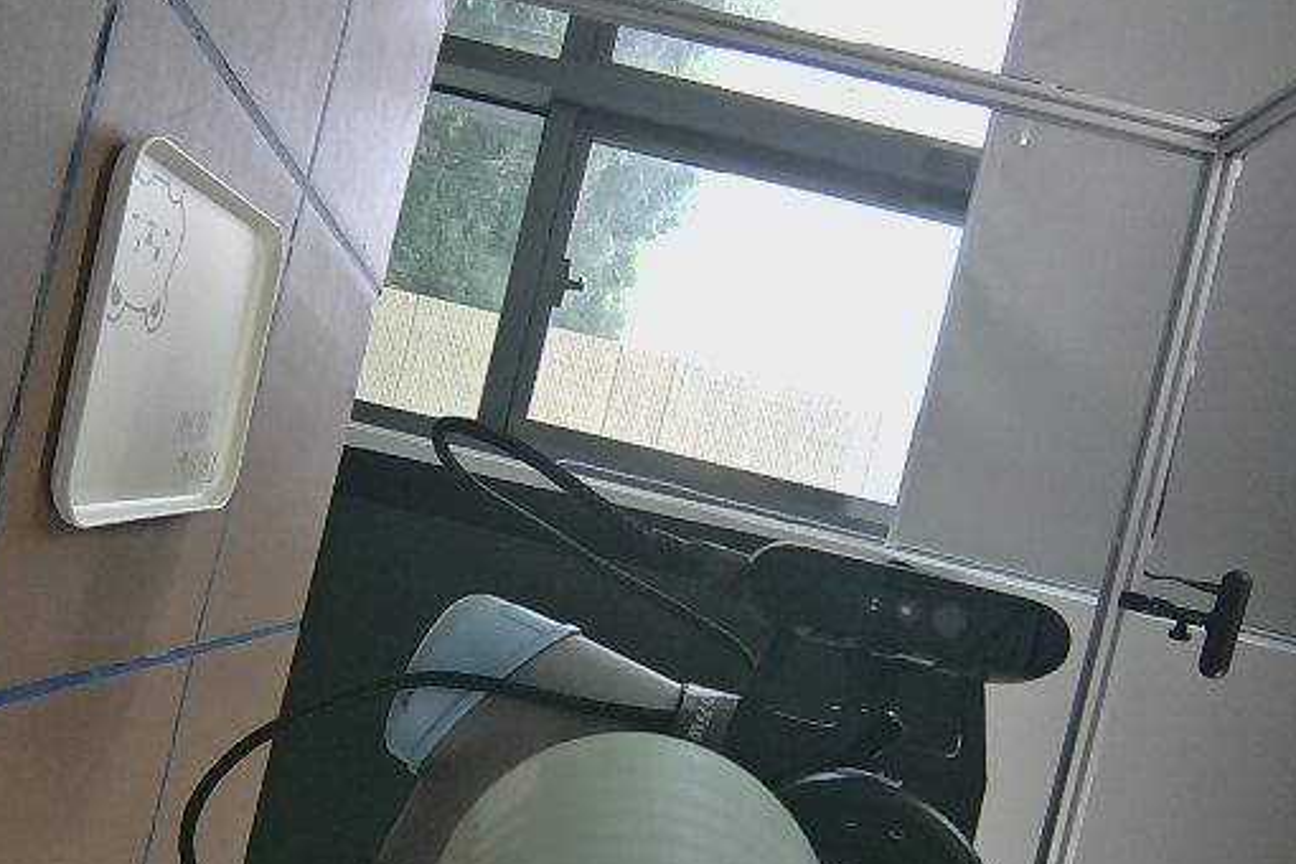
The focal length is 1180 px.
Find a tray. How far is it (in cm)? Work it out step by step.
Position in the image: (189, 255)
Opposite edges: (136, 519), (206, 171)
Apparent size = √((206 − 136)² + (519 − 171)²) = 355 px
Actual size ≈ 22.2 cm
Distance = focal length × actual size ÷ apparent size = 1180 × 22.2 ÷ 355 = 73.8 cm
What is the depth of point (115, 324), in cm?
66.8
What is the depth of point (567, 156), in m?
2.729
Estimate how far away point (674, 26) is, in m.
1.343
